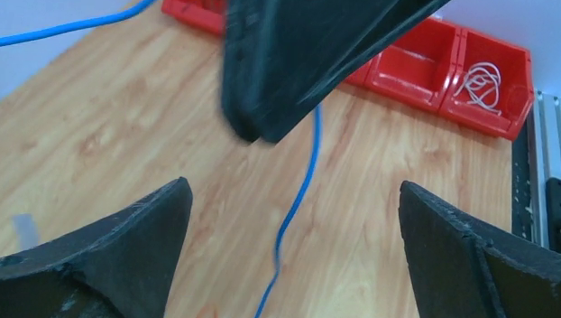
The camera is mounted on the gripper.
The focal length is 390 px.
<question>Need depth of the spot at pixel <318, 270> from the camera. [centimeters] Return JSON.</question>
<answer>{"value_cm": 44.5}</answer>
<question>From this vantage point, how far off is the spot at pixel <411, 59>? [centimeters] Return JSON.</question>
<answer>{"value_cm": 70.5}</answer>
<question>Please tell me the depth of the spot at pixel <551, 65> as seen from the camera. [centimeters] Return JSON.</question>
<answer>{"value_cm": 65.0}</answer>
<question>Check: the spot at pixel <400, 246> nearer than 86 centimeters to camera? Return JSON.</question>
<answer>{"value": true}</answer>
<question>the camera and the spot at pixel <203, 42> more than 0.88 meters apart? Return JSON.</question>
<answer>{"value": false}</answer>
